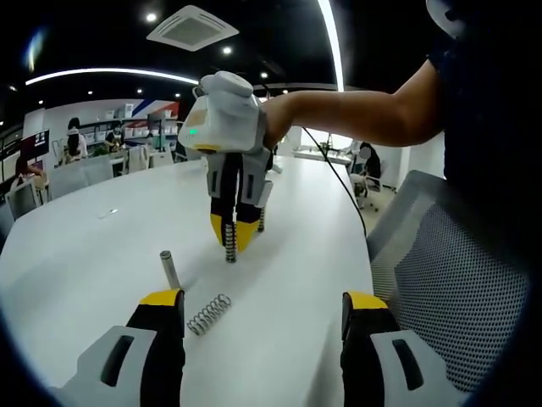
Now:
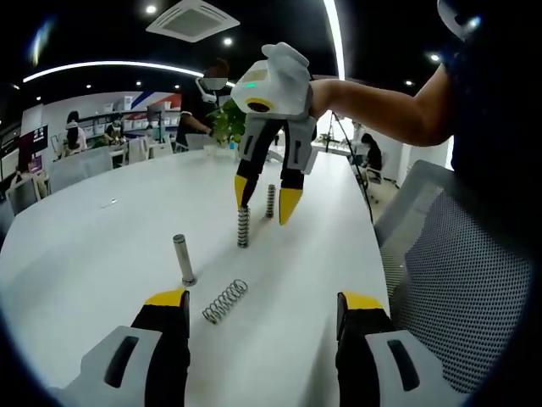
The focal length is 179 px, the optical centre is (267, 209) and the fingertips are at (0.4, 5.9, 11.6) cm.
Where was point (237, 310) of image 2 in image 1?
[221, 323]
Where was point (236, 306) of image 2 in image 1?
[220, 319]
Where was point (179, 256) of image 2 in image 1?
[167, 271]
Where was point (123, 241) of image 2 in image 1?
[119, 251]
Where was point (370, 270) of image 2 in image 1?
[361, 282]
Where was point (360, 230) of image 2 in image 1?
[353, 242]
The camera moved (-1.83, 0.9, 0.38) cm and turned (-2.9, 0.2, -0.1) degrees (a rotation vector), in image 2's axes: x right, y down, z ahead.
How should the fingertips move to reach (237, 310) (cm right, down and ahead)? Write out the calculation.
In image 1: (221, 323)
Lens distortion: too large to triangulate
Estimated depth ≈ 14.5 cm
Right of the camera ≈ -2.8 cm
Down from the camera ≈ 9.3 cm
Offset = (right, down, depth) - fingertips = (-2.8, 9.3, 14.5) - (0.4, 5.9, 11.6) = (-3.2, 3.4, 2.9) cm
Would closing now pinch that exact spot? no
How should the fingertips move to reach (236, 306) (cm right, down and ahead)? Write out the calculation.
In image 1: (220, 319)
Lens distortion: too large to triangulate
Estimated depth ≈ 14.9 cm
Right of the camera ≈ -2.9 cm
Down from the camera ≈ 9.1 cm
Offset = (right, down, depth) - fingertips = (-2.9, 9.1, 14.9) - (0.4, 5.9, 11.6) = (-3.3, 3.2, 3.3) cm
Would closing now pinch that exact spot? no
